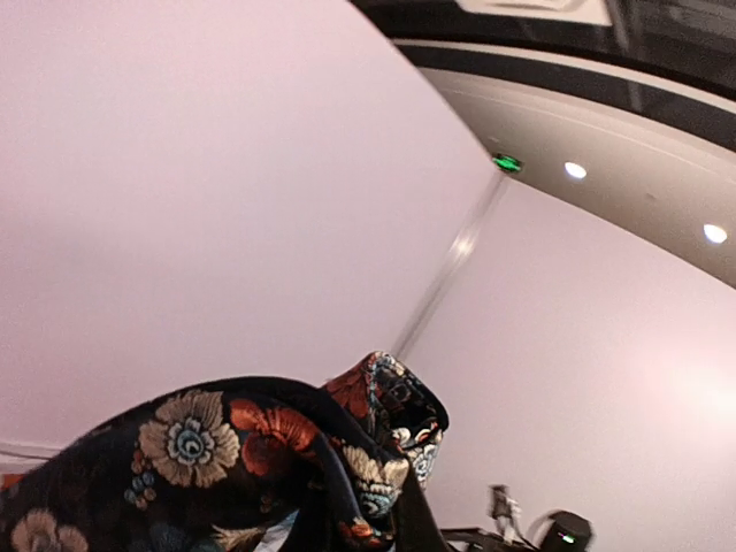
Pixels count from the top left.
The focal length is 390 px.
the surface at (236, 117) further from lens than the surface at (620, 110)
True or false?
false
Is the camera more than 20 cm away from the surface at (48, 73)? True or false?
true
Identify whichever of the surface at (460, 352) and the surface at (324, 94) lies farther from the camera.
the surface at (460, 352)
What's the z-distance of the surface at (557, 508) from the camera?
about 69.0 cm
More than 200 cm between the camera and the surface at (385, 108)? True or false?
false
